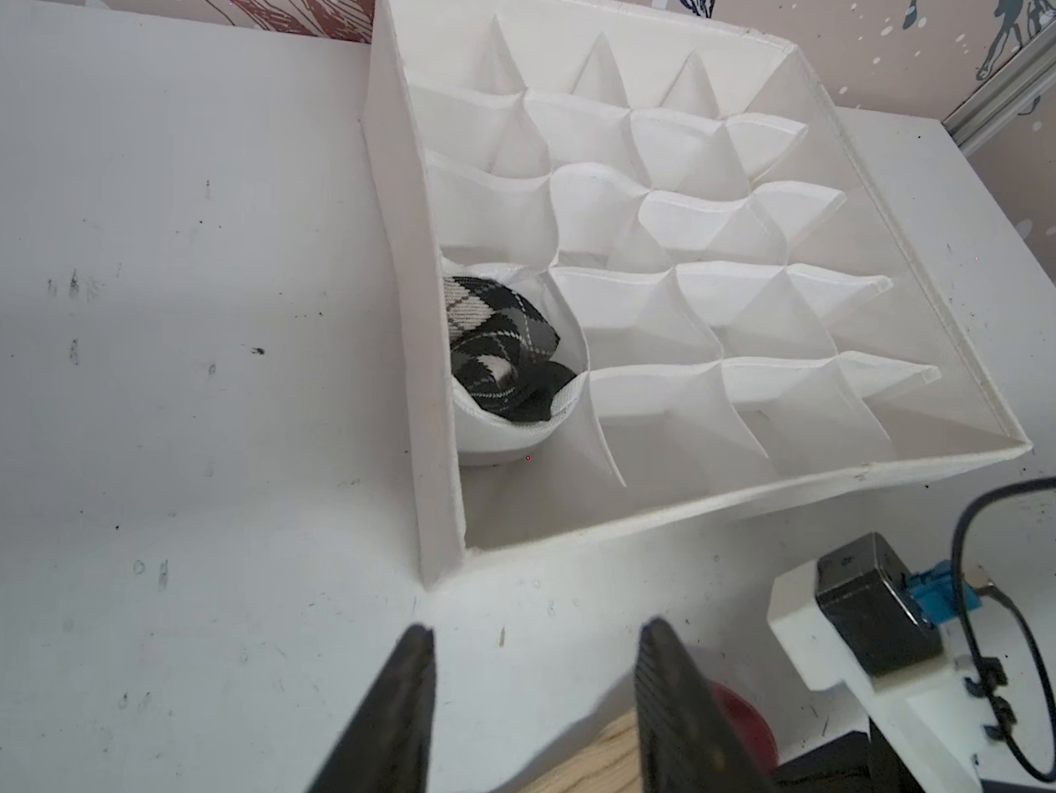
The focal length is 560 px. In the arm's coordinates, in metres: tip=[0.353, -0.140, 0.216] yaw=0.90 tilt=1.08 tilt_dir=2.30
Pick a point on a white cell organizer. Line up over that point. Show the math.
White cell organizer: at (613, 158)
Spot straight below the gripper: (392, 698)
Error right in the picture ≈ 0.099 m
Error up in the picture ≈ 0.284 m
Picture right, in the arm's axes = (cos(yaw), sin(yaw)) = (cos(0.90), sin(0.90)) = (0.622, 0.783)
Picture up, in the arm's axes = (-sin(yaw), cos(yaw)) = (-0.783, 0.622)
Move = error right × picture right + error up × picture up = 0.099 × (0.622, 0.783) + 0.284 × (-0.783, 0.622) = (-0.161, 0.254) m
New position = tip + move = (0.353, -0.140) + (-0.161, 0.254) = (0.192, 0.114) m
Length of the move = √((-0.161)² + 0.254²) = 0.301 m
Lined up before the move (within 0.02 m)? 0.301 ≥ 0.02, so no
